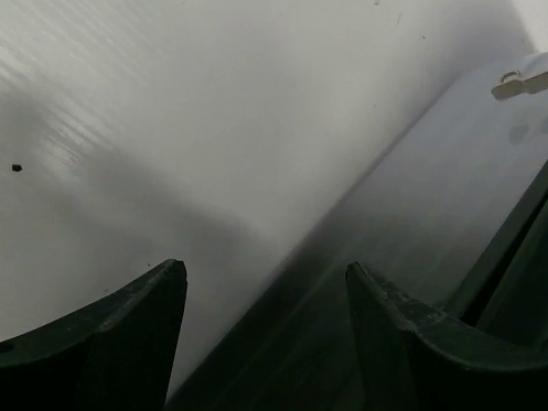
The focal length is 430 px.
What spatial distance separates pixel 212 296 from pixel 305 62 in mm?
125

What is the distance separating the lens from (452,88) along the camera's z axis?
0.266 metres

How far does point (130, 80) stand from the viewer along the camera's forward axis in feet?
0.582

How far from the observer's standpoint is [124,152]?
180 millimetres

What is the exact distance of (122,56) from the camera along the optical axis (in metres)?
0.175

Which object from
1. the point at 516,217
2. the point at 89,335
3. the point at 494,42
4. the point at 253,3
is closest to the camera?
the point at 89,335

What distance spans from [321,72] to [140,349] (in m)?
0.169

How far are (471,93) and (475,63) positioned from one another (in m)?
0.055

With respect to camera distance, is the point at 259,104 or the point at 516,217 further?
the point at 259,104

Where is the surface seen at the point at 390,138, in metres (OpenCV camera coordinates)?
(0.069, -0.040, 0.254)

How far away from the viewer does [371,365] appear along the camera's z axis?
0.106 m

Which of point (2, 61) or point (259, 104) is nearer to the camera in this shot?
point (2, 61)

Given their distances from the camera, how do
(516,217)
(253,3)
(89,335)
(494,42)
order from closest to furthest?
(89,335) → (516,217) → (253,3) → (494,42)

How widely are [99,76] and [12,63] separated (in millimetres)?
29

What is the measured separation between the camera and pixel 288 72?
0.213m

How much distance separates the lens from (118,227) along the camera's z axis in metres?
0.183

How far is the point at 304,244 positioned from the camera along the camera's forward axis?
0.233 m

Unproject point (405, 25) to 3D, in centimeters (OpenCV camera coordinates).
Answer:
(7.5, -10.3, 24.7)

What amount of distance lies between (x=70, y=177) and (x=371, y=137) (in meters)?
0.158

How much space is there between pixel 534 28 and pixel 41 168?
334mm

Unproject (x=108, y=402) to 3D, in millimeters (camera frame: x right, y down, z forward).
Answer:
(-32, 38, 81)

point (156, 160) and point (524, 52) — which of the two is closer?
point (156, 160)

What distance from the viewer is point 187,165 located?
195mm
